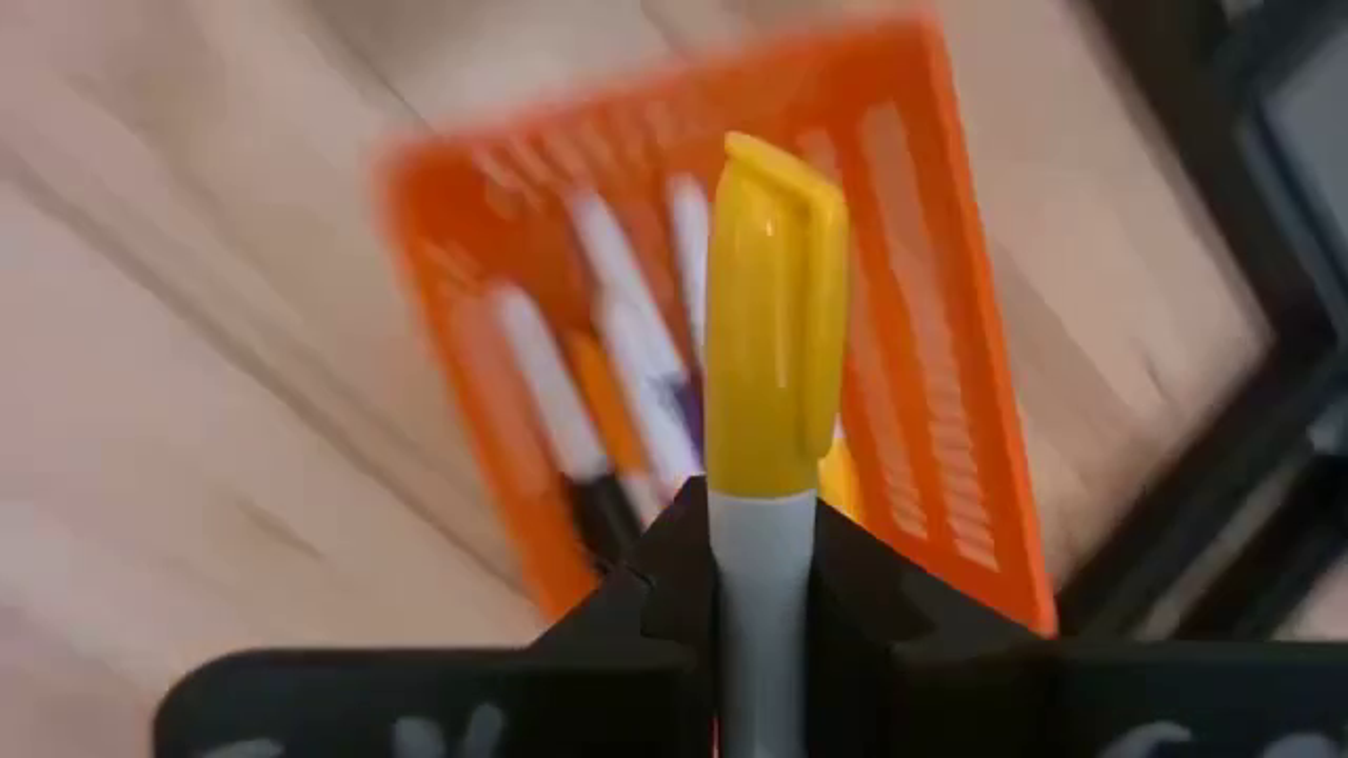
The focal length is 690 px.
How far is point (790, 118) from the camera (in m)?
0.160
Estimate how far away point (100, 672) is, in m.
0.165
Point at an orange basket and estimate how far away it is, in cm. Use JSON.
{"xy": [839, 93], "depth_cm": 15.2}
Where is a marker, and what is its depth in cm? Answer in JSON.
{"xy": [780, 217], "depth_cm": 6.6}
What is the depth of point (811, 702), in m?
0.079
